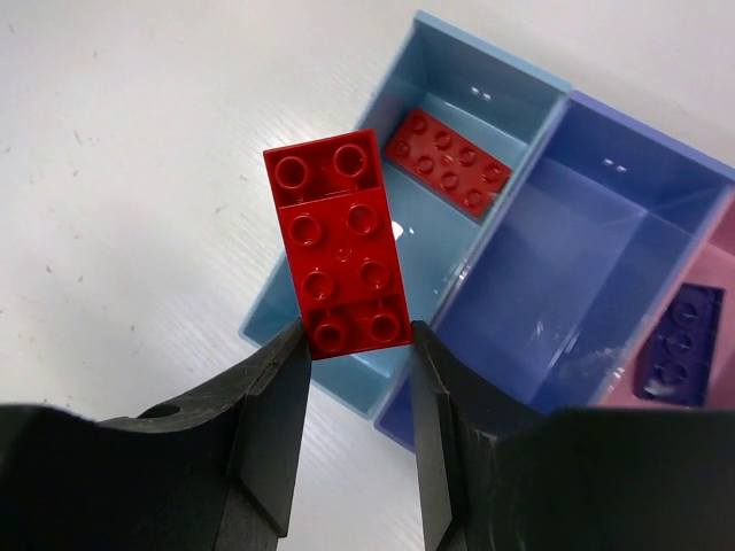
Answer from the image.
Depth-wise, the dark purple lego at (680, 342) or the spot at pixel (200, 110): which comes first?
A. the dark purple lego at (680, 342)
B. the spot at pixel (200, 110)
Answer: A
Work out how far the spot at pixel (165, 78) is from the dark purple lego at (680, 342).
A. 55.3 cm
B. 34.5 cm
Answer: B
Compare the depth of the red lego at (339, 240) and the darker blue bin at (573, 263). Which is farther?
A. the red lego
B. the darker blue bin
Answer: B
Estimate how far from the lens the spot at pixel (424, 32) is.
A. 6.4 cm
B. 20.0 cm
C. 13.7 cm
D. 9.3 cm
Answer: B
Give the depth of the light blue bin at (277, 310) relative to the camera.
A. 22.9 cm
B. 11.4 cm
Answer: A
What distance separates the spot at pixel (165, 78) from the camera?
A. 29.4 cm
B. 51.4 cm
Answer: A
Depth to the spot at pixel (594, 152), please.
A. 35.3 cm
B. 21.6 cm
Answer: B
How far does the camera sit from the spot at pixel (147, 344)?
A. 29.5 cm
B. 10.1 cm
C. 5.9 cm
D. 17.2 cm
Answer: A
